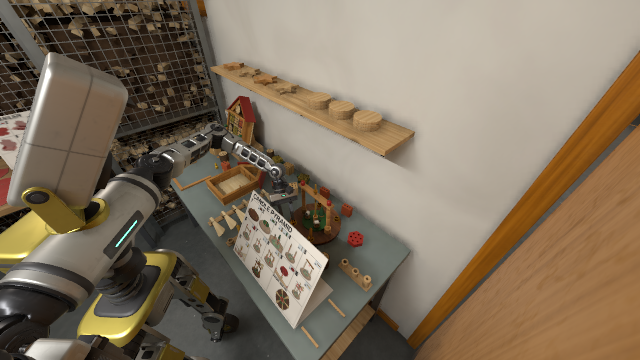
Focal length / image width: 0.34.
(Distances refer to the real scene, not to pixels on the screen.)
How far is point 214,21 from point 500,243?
1.834 metres

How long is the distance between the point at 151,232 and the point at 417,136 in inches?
89.11

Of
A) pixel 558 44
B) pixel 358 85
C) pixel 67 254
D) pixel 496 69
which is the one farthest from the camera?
pixel 358 85

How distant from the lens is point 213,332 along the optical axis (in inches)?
49.40

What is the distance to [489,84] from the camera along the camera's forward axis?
23.04 inches

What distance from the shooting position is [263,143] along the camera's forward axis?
169.2cm

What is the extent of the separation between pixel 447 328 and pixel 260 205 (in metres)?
0.851

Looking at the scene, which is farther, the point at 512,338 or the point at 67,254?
the point at 67,254

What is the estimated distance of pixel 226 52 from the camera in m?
1.494

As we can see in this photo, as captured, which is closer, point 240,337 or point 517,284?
point 517,284

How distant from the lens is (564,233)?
1.329 ft

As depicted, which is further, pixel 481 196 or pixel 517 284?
pixel 481 196

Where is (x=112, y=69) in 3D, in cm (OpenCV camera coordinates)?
(-120.6, -64.2, 134.9)

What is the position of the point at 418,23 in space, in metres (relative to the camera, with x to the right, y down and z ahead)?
(0.271, -0.431, 0.639)

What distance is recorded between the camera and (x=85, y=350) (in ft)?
0.865

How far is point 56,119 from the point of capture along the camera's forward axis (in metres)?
0.364

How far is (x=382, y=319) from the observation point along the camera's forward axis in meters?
1.524

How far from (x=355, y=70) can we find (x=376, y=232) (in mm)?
711

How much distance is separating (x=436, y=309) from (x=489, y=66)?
103.6 centimetres

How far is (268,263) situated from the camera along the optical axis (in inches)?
34.05

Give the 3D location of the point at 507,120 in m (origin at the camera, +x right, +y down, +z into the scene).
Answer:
(0.478, -0.152, 0.591)

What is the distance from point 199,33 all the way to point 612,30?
5.949ft

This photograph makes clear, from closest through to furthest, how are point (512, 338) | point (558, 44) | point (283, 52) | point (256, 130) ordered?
1. point (512, 338)
2. point (558, 44)
3. point (283, 52)
4. point (256, 130)
